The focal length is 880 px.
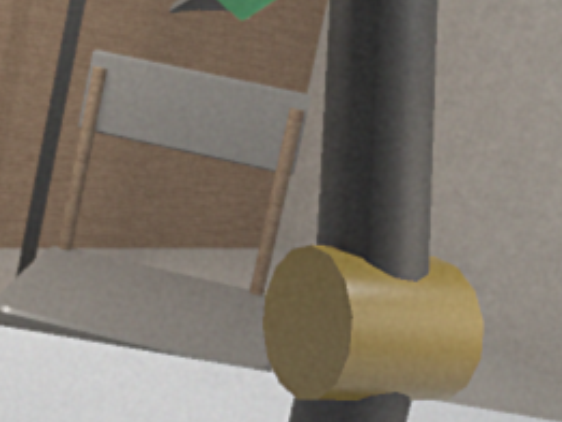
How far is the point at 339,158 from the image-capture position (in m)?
0.45

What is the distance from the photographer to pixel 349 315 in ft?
1.35

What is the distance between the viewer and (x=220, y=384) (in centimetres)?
86.6

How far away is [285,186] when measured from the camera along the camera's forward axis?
5.477 ft

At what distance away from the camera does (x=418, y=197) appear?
1.460ft

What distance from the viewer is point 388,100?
441 mm
